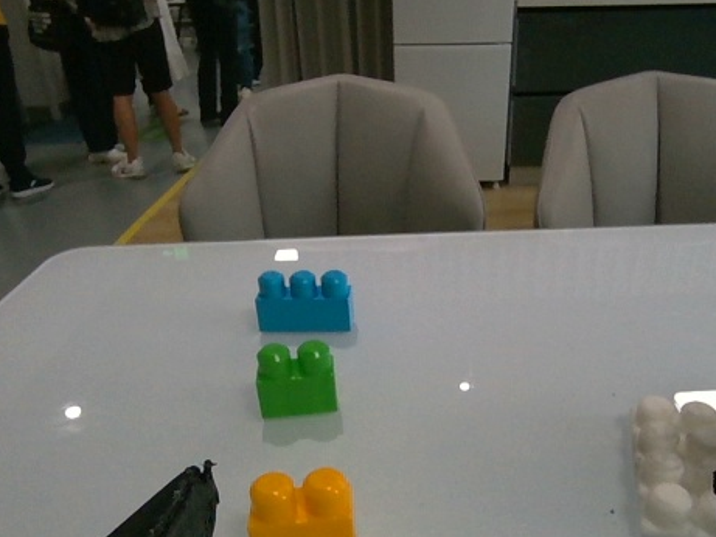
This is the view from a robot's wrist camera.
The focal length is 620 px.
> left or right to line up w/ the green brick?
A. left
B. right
A. left
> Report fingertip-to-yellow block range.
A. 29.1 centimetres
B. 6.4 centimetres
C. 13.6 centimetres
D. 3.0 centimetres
A. 29.1 centimetres
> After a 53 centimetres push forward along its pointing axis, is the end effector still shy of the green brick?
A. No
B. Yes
A. No
